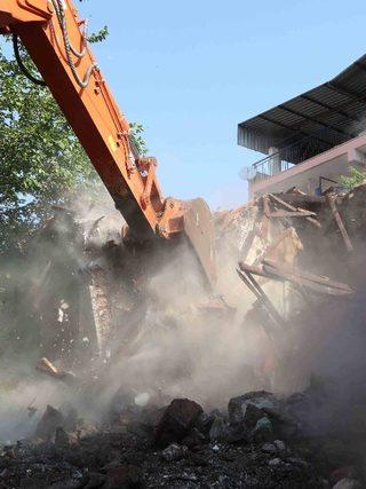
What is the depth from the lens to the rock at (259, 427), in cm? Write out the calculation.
Edge pixels: (262, 417), (261, 441)
Real span parallel to the image plane ≈ 26.0 cm
Span in the image = √((262 − 261)² + (441 − 417)²) = 24 px
Focal length ≈ 500 px
Distance from the camera = focal length × real span / span in the image = 500 × 26.0 / 24 = 541.7 cm
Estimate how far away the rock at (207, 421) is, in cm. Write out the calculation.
Edge pixels: (215, 410), (200, 433)
Real span parallel to the image plane ≈ 29.5 cm
Span in the image = √((215 − 200)² + (433 − 410)²) = 27 px
Distance from the camera = focal length × real span / span in the image = 500 × 29.5 / 27 = 546.3 cm
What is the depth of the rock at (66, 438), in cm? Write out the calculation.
Edge pixels: (54, 438), (76, 438)
Real span parallel to the image plane ≈ 25.9 cm
Span in the image = 76 − 54 = 22 px
Distance from the camera = focal length × real span / span in the image = 500 × 25.9 / 22 = 588.6 cm
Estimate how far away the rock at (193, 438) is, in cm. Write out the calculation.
Edge pixels: (187, 447), (202, 432)
Real span parallel to the image plane ≈ 22.1 cm
Span in the image = √((202 − 187)² + (447 − 432)²) = 21 px
Distance from the camera = focal length × real span / span in the image = 500 × 22.1 / 21 = 526.2 cm
